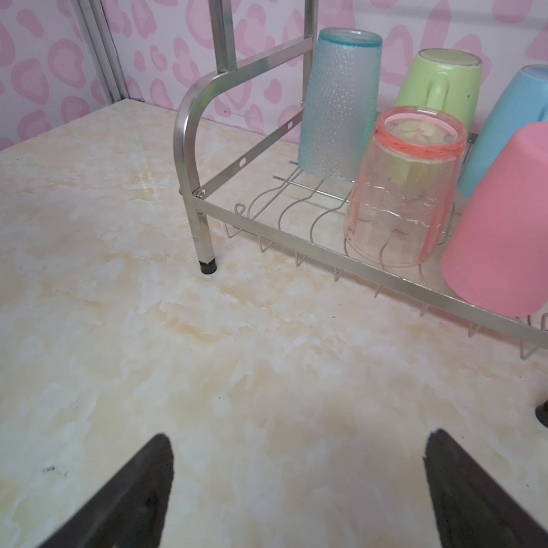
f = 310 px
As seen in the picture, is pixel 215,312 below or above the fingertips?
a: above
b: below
a: above

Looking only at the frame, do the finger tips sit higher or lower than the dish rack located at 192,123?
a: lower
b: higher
a: lower

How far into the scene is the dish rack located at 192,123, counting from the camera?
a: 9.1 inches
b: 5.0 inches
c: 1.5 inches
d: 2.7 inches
a: 9.1 inches

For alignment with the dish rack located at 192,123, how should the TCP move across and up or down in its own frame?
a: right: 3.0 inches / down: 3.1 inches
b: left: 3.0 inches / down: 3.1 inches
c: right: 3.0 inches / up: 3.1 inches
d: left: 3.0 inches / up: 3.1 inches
d: left: 3.0 inches / up: 3.1 inches

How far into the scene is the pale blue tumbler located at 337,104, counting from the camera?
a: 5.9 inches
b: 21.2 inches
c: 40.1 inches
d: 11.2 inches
d: 11.2 inches

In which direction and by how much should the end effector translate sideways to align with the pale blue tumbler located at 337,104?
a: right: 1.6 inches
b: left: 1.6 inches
a: right: 1.6 inches

